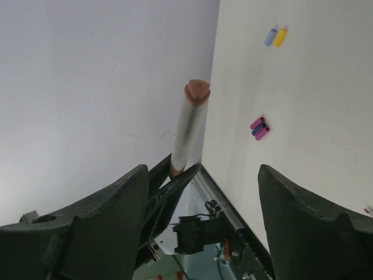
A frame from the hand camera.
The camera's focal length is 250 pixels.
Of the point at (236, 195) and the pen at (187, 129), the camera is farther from the point at (236, 195).
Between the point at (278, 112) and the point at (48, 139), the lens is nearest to the point at (278, 112).
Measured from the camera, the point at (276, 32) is four hundred fifty-one millimetres away.
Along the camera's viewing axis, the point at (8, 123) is seven hundred thirty-three millimetres out.
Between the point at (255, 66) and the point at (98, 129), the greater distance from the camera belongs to the point at (98, 129).
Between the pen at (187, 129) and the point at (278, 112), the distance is three hundred forty-three millimetres.
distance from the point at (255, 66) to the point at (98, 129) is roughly five hundred sixteen millimetres
